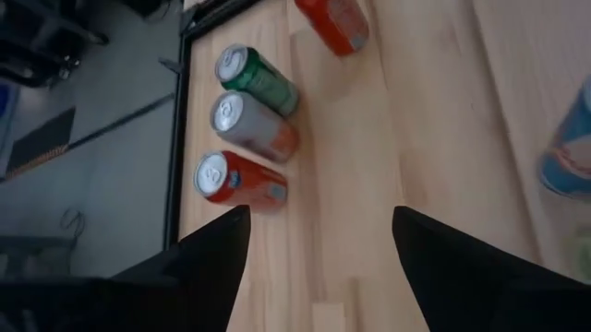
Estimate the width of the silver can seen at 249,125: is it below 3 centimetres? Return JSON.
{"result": false}

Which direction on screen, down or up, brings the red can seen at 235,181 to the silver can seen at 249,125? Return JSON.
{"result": "up"}

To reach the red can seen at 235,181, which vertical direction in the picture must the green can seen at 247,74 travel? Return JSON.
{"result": "down"}

